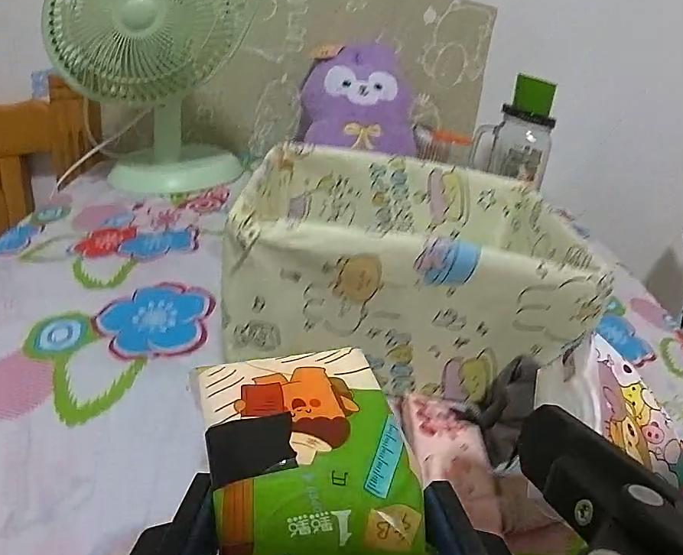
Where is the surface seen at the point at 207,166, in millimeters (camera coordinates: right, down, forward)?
(-158, -139, 545)

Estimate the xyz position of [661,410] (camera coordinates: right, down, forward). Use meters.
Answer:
(0.092, 0.033, 0.107)

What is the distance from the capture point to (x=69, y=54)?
1.270 feet

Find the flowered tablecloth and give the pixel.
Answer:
(24, 443)

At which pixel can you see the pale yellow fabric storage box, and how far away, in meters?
[414, 282], 0.212 meters

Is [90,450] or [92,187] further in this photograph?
[92,187]

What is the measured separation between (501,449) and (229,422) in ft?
0.511

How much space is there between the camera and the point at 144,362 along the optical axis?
0.838 feet

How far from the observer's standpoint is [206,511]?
9.1 cm

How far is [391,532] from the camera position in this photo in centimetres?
9.4

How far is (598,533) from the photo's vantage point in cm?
6.2

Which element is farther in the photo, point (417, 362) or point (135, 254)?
point (135, 254)

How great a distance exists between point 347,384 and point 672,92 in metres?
0.848

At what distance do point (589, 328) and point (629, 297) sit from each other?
274 mm

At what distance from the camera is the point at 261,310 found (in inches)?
8.66

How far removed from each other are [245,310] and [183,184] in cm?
34.7

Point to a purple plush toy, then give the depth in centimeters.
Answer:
(361, 98), 54.9 centimeters

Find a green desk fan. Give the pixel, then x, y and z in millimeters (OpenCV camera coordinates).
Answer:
[147, 30], at (-178, -246, 380)

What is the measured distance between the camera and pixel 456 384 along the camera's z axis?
244mm

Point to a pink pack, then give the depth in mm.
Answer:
[449, 466], 196 mm

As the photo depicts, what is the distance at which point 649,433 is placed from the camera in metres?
0.103

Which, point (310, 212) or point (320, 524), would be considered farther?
point (310, 212)

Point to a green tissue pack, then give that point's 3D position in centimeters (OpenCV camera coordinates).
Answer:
(311, 470), at (-0.7, 4.5, 10.3)
